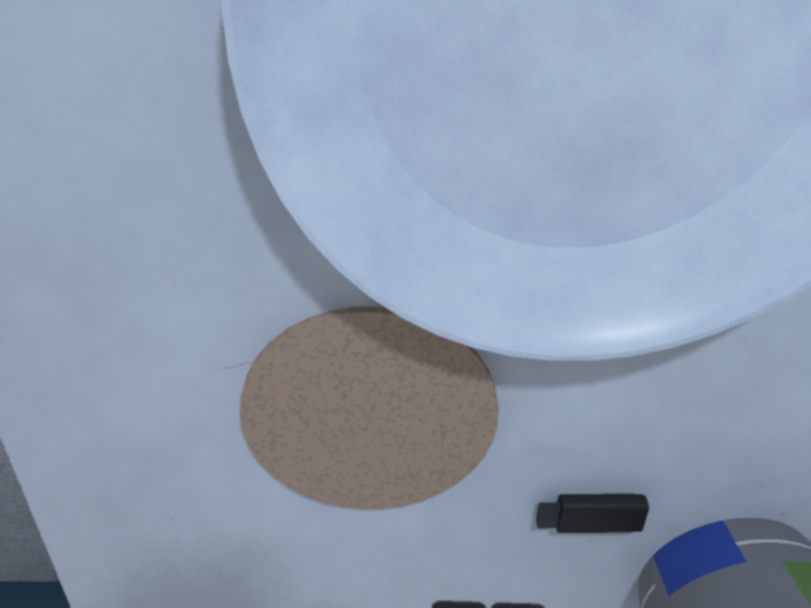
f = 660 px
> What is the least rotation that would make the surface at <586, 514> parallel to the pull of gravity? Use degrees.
88
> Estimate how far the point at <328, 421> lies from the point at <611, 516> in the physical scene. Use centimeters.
13.2
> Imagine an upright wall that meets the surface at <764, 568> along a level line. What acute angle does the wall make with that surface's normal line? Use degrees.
78
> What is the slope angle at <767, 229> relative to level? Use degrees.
33
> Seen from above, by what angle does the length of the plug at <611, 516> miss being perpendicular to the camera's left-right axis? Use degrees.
87
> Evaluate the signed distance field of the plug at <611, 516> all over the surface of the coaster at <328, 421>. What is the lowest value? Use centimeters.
3.7
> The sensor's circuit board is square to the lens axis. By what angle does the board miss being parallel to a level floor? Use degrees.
32
